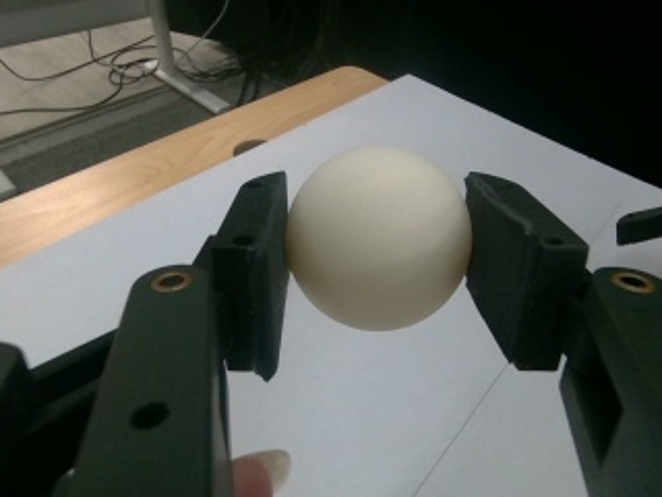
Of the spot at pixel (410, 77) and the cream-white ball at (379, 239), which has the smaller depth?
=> The cream-white ball at (379, 239).
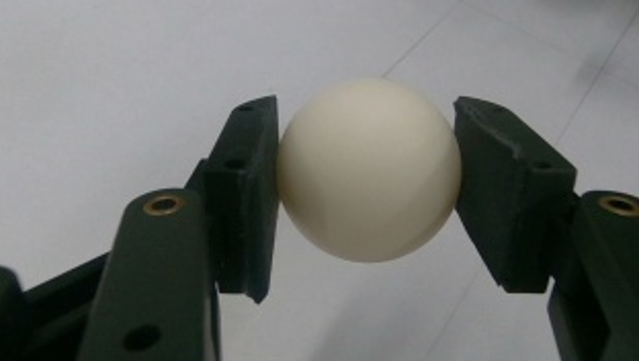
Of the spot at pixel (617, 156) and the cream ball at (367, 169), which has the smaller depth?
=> The cream ball at (367, 169).
